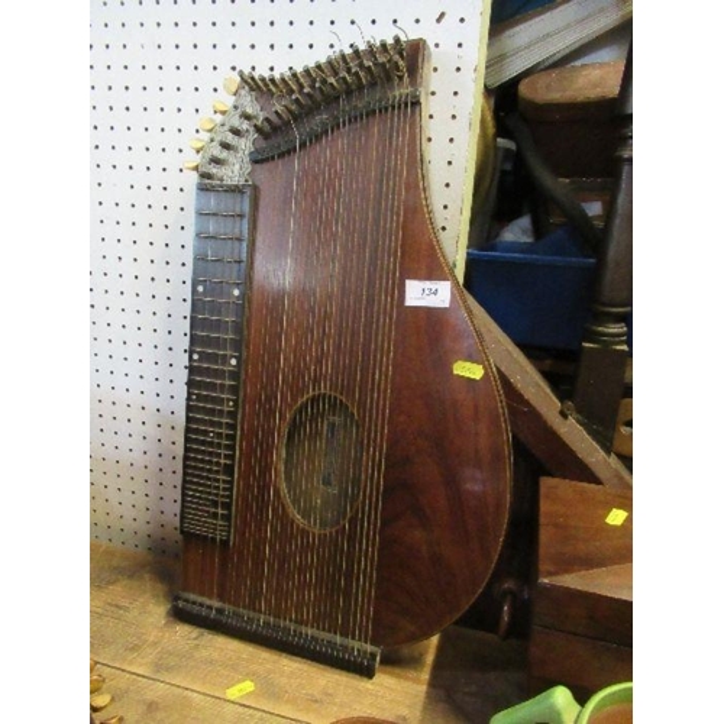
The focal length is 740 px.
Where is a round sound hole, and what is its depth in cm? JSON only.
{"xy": [322, 461], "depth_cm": 69.5}
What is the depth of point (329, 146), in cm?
65.2
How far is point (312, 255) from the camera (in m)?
0.668
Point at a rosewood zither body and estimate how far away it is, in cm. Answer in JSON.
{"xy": [335, 378], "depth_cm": 66.7}
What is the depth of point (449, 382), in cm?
62.5
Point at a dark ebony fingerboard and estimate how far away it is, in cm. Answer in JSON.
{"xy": [216, 358], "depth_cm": 70.6}
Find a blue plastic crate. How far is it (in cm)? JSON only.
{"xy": [535, 288], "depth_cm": 92.4}
